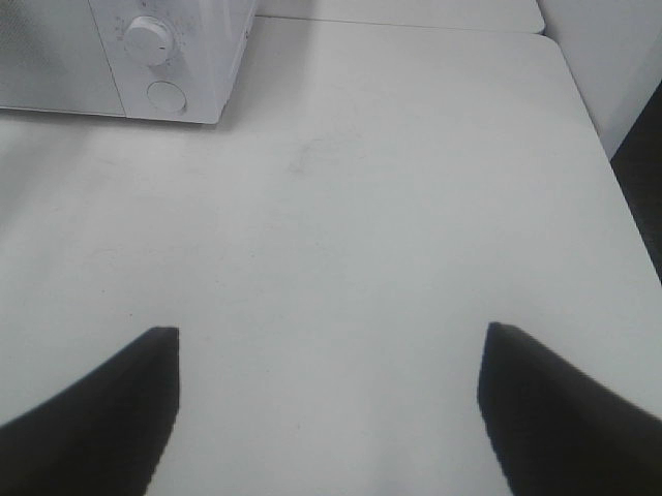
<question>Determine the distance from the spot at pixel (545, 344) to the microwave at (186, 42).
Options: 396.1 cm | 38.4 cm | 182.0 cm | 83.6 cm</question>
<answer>38.4 cm</answer>
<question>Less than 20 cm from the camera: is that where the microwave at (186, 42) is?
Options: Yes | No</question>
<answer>No</answer>
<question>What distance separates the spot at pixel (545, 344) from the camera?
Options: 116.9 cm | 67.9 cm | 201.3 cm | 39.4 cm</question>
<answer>39.4 cm</answer>
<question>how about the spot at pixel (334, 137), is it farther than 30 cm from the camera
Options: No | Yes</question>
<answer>Yes</answer>
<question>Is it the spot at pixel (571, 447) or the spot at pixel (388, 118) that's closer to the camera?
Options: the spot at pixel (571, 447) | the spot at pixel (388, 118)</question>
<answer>the spot at pixel (571, 447)</answer>
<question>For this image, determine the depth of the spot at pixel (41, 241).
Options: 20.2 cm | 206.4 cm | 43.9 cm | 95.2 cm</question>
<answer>43.9 cm</answer>
